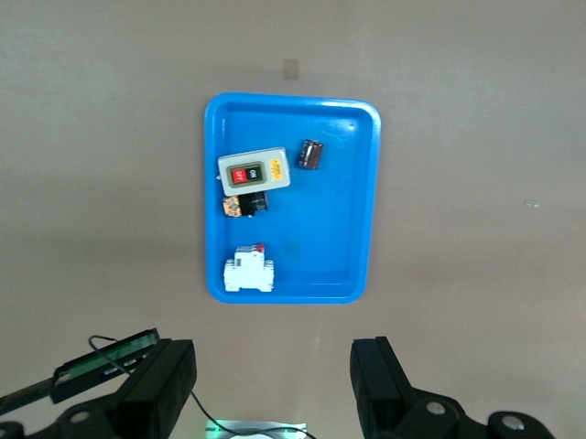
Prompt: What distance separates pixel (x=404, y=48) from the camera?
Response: Roughly 541 mm.

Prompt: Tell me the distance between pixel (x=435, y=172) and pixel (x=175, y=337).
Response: Roughly 533 mm.

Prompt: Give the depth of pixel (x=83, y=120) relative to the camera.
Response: Roughly 529 mm.

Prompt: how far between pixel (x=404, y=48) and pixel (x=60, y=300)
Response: Roughly 692 mm.

